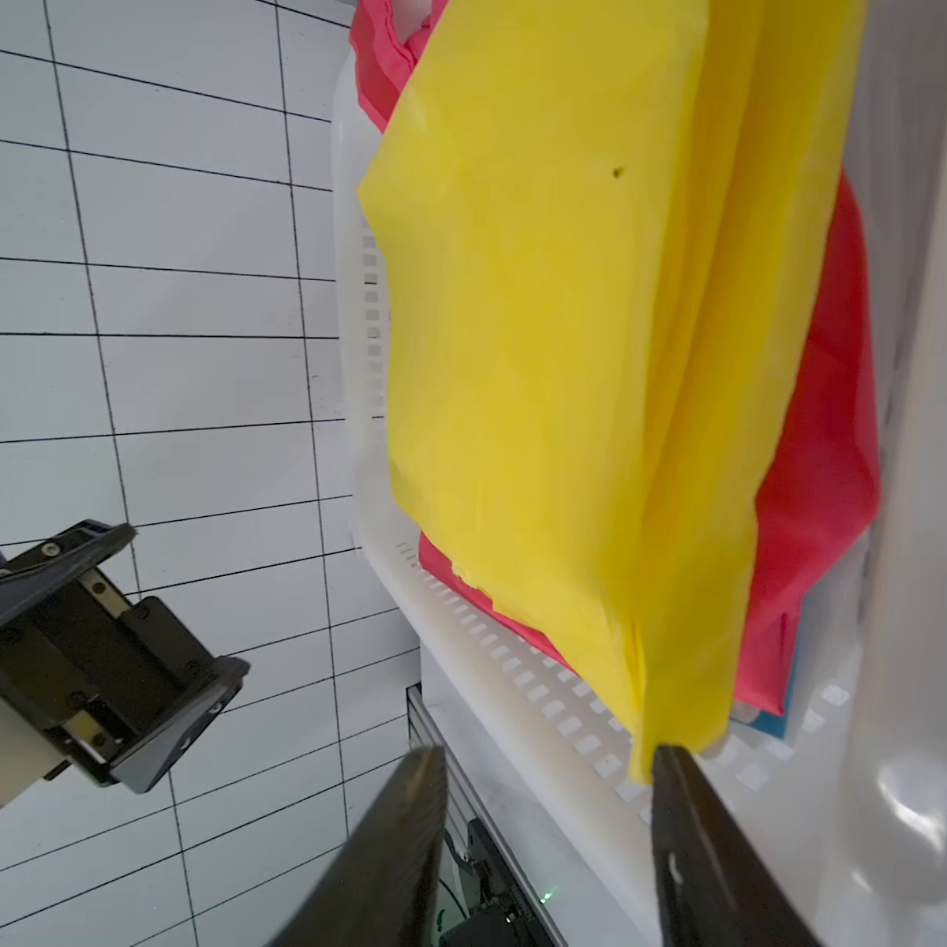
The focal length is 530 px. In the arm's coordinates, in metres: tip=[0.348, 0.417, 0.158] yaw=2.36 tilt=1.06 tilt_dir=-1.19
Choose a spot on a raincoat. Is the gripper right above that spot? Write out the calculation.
Raincoat: pixel (546, 327)
Going straight down, the gripper lands at: (656, 736)
Gap right in the image ≈ -0.037 m
Gap up in the image ≈ 0.080 m
Image right, in the arm's axes = (cos(yaw), sin(yaw)) = (cos(2.36), sin(2.36)) = (-0.710, 0.704)
Image up, in the arm's axes = (-sin(yaw), cos(yaw)) = (-0.704, -0.710)
Move = gap right × image right + gap up × image up = -0.037 × (-0.710, 0.704) + 0.080 × (-0.704, -0.710) = (-0.030, -0.083) m
New position = tip + move = (0.348, 0.417) + (-0.030, -0.083) = (0.318, 0.334) m
Distance to move = √((-0.030)² + (-0.083)²) = 0.088 m
Lined up (within 0.02 m)? 0.088 ≥ 0.02, so no
